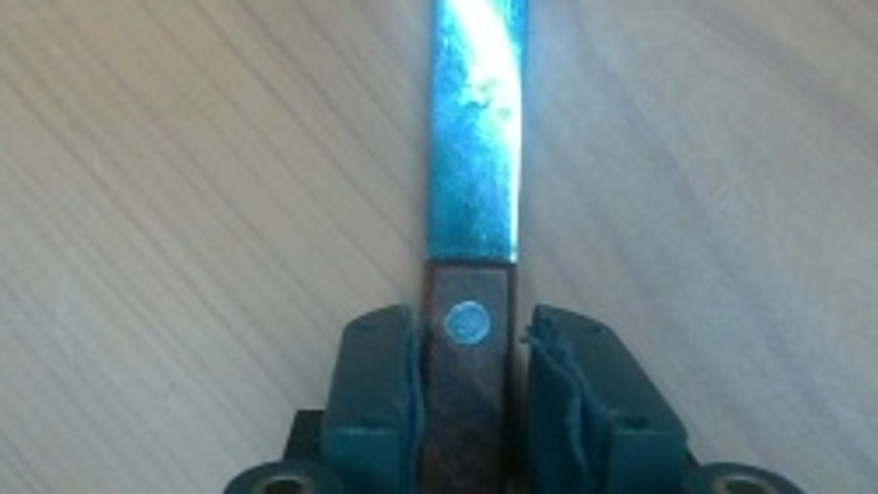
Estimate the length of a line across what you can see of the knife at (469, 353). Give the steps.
Physical size: about 1.0 cm
Endpoints: (425, 352), (509, 355)
Size in the image = sqrt((509 - 425)^2 + (355 - 352)^2) = 84 px
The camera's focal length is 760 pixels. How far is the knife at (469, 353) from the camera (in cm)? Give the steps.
Distance = focal length * physical size / size in the image = 760 * 1.0 / 84 = 9.0 cm
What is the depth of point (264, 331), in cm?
11.4
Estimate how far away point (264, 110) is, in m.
0.12
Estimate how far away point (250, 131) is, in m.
0.12
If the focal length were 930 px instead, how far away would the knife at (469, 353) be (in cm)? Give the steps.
Distance = focal length * physical size / size in the image = 930 * 1.0 / 84 = 11.1 cm
